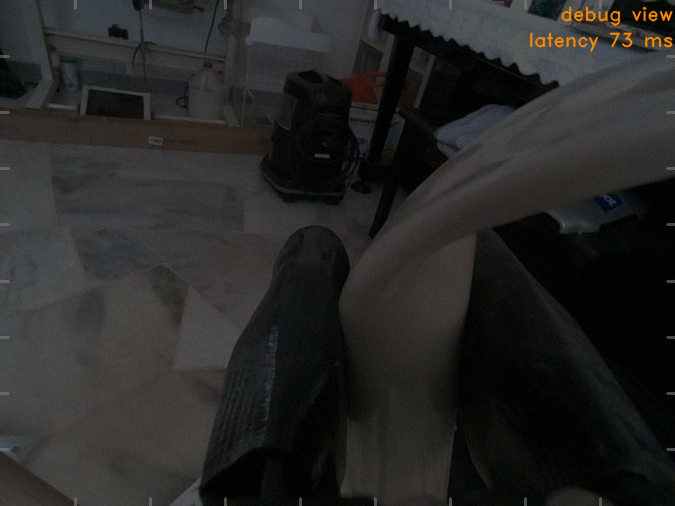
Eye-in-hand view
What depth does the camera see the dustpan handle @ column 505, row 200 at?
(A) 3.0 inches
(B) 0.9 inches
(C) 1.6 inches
A
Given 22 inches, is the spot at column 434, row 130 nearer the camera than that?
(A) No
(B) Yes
A
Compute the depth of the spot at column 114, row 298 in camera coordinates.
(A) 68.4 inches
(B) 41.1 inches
B
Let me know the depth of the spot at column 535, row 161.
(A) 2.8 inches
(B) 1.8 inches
A
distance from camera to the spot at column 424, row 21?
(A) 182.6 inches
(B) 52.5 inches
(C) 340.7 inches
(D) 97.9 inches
B
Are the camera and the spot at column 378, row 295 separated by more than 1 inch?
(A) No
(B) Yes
B
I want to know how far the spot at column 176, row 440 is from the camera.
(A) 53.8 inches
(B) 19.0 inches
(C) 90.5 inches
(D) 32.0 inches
D
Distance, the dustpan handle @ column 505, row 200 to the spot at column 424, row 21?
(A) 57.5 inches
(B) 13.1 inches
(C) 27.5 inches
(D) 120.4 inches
A
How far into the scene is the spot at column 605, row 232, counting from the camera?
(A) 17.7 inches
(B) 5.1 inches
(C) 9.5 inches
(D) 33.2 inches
D
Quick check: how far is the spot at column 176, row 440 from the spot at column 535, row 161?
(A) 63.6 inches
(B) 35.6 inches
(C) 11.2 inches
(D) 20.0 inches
B
